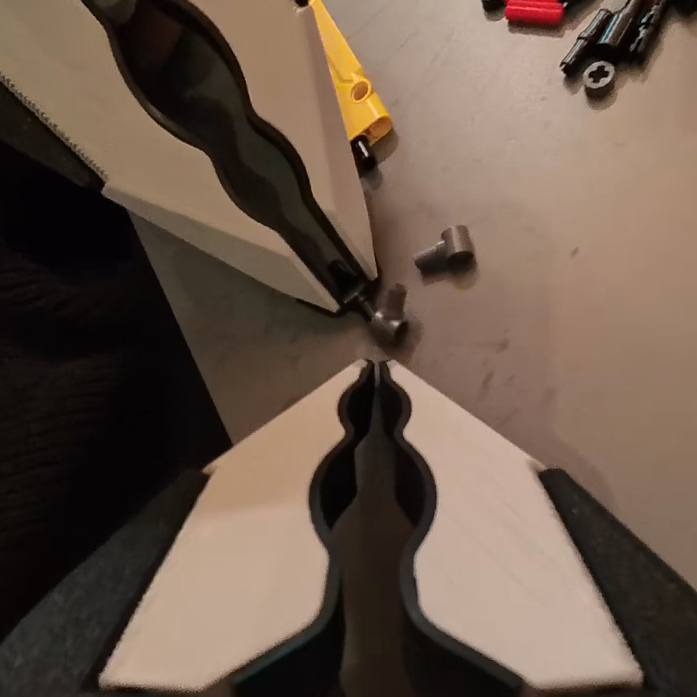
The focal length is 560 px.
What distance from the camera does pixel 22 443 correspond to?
203 mm

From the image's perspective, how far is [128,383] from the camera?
227 mm

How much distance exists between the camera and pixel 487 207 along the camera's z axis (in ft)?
0.516

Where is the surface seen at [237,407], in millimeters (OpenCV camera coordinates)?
(-34, 20, 177)

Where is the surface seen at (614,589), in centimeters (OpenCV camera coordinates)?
(3.6, 3.3, 7.0)

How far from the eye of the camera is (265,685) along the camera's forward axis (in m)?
0.062

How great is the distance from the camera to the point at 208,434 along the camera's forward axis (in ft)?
0.760

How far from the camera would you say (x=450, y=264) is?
0.516 feet

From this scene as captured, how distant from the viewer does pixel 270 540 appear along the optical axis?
0.264ft

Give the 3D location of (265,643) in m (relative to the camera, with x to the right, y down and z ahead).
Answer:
(-0.010, 0.036, 0.064)

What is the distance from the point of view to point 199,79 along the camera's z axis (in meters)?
0.222

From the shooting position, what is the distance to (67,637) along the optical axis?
0.067 meters
